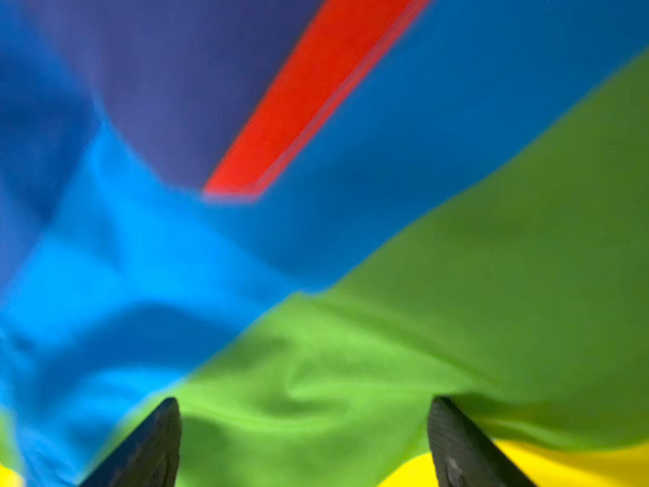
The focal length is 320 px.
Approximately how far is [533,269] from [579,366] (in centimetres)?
2.6

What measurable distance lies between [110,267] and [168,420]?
5.2 centimetres

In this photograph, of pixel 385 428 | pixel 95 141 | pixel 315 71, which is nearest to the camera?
pixel 315 71

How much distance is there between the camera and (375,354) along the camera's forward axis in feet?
0.298

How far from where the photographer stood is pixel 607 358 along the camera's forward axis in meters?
0.072

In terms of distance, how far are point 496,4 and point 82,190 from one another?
0.111 meters

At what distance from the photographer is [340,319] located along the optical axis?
0.090 m

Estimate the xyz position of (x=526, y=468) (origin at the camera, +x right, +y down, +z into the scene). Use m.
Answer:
(0.058, 0.060, 0.095)

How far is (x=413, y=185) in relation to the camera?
0.068 meters

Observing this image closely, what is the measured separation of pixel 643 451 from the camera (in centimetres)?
8.0

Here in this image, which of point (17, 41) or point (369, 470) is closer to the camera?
point (17, 41)

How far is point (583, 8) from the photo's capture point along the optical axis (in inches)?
1.87

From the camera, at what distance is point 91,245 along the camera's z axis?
0.333 feet

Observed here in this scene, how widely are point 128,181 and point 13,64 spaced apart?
0.039 m

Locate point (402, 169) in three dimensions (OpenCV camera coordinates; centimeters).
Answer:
(1.7, -1.5, 6.7)

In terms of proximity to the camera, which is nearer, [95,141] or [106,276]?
[95,141]

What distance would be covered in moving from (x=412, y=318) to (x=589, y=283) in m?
0.037

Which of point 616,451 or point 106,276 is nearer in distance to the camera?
point 616,451

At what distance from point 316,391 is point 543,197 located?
0.261 ft

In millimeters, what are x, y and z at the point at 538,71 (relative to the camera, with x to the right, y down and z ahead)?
(36, -27, 53)

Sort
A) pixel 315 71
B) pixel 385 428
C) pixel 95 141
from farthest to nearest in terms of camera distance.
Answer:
pixel 385 428 > pixel 95 141 > pixel 315 71

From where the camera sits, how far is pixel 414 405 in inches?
3.86

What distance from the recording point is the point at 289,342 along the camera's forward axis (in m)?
0.100
